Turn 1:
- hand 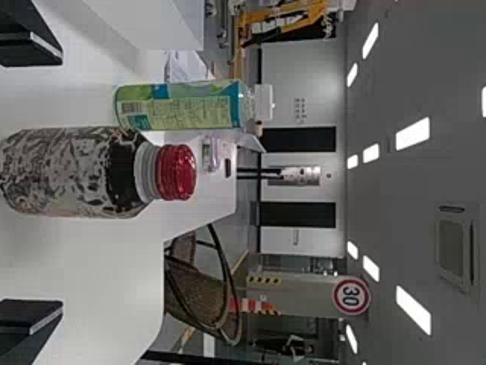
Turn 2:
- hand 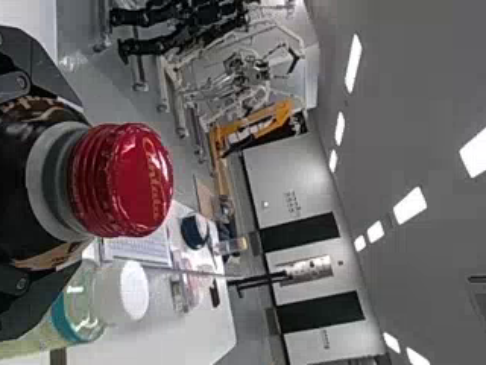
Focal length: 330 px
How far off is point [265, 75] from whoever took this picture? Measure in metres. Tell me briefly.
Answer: Maybe 3.78m.
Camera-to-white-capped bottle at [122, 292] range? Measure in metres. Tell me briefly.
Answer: About 0.20m.
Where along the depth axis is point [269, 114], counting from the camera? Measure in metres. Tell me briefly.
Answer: Maybe 5.31m.
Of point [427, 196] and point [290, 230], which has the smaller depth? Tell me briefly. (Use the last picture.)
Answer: Pretty sure it's point [427, 196].
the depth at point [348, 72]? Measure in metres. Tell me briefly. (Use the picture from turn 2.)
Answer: It's about 5.30m away.
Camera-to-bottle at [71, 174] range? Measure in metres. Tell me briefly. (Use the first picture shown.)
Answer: Depth: 0.20m.
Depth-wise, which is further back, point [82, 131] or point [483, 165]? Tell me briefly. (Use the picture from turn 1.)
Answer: It's point [483, 165].
